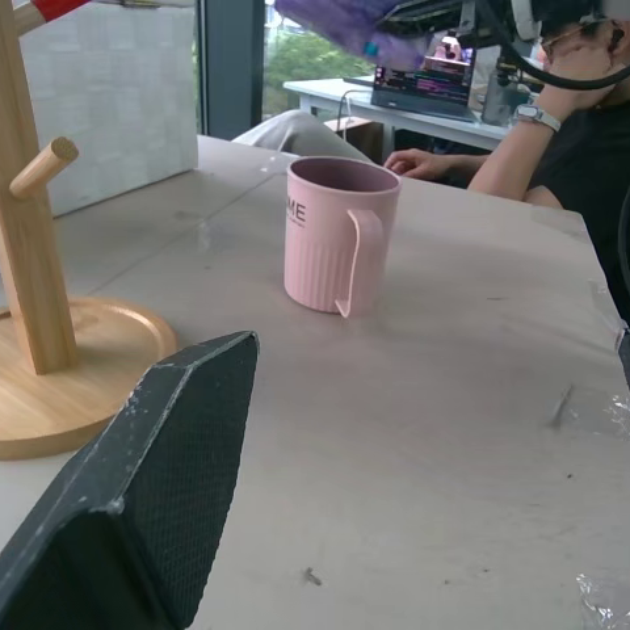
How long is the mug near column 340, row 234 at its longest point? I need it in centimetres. approx. 11.2 centimetres
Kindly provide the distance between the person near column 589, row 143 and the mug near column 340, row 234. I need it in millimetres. approx. 635 millimetres
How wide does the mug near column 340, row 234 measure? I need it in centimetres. approx. 7.2 centimetres
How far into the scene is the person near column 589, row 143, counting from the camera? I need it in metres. approx. 0.820 metres
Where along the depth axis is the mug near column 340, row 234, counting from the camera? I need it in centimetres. approx. 33.9 centimetres
